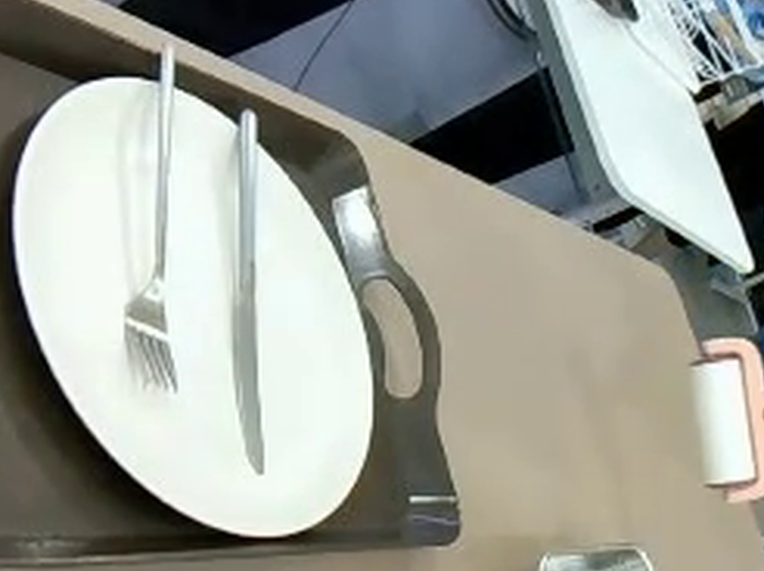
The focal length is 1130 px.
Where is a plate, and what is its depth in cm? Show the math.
Position in the image: (88, 156)
Edges: (71, 95), (316, 523)
Span in pixels = √((316 − 71)² + (523 − 95)²) = 493 px
Actual span ≈ 25.1 cm
Depth = focal length × actual span / span in pixels = 1130 × 25.1 / 493 = 57.5 cm
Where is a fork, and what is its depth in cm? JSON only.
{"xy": [150, 355], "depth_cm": 52.5}
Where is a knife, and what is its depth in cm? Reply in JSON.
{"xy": [246, 125], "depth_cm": 64.1}
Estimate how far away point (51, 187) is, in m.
0.497
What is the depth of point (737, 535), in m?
1.186
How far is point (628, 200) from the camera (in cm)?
143.8
